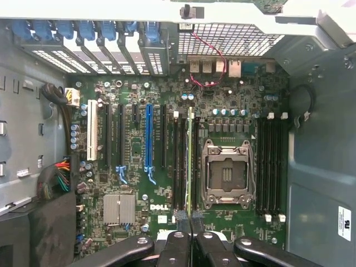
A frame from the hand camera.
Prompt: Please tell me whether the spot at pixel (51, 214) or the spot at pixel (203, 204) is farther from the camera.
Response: The spot at pixel (203, 204).

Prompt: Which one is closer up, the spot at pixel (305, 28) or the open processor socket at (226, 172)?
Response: The spot at pixel (305, 28).

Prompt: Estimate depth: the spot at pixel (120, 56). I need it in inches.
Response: 9.6 inches.

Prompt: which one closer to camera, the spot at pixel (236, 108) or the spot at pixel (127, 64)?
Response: The spot at pixel (127, 64).

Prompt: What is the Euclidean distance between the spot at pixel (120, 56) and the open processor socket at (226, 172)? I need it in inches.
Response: 8.4 inches.

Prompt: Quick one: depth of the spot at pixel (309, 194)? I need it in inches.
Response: 10.9 inches.

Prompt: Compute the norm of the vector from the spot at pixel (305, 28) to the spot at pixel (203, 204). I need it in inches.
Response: 9.8 inches.

